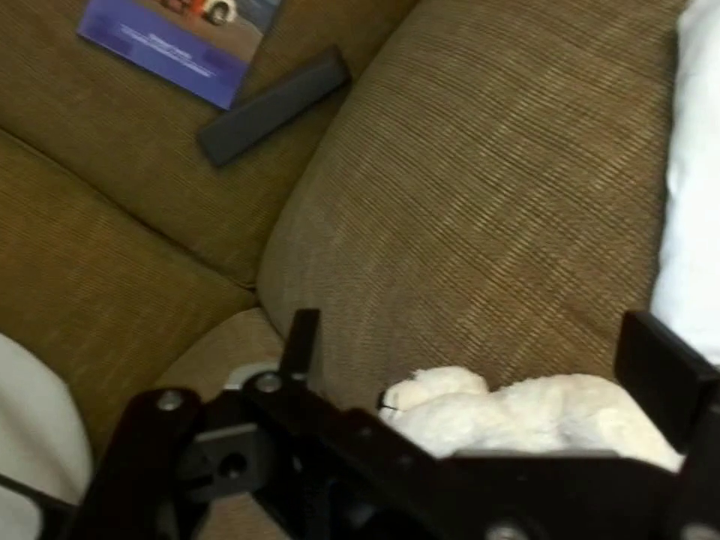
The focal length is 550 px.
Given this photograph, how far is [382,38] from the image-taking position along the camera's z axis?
615 millimetres

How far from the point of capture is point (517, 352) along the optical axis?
1.219 feet

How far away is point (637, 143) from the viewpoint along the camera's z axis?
35.9 centimetres

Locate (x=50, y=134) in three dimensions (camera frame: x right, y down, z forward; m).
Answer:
(-0.316, -0.138, 0.566)

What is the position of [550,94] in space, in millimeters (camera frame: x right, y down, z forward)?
(139, -128, 402)

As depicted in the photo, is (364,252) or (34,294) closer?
(364,252)

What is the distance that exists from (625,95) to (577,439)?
0.232 m

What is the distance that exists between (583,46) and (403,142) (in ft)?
0.504

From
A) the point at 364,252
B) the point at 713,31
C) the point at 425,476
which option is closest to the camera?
the point at 425,476

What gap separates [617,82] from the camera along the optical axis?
0.378 m

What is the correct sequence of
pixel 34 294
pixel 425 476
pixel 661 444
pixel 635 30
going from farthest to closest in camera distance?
pixel 34 294 → pixel 635 30 → pixel 661 444 → pixel 425 476

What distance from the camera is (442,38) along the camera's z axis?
19.24 inches

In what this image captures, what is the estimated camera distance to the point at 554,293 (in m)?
0.369

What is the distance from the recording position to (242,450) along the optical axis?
0.371 feet

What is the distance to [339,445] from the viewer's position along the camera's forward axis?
0.288ft

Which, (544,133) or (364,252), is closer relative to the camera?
(544,133)

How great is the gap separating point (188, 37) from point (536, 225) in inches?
15.72

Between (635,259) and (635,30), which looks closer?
(635,259)

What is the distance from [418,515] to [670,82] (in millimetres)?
383

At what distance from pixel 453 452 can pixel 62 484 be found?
45.0cm

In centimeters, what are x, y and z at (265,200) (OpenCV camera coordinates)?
(-10.9, -8.1, 64.0)

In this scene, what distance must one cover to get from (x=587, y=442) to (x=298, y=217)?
14.30 inches

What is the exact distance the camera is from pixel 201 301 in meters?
0.664
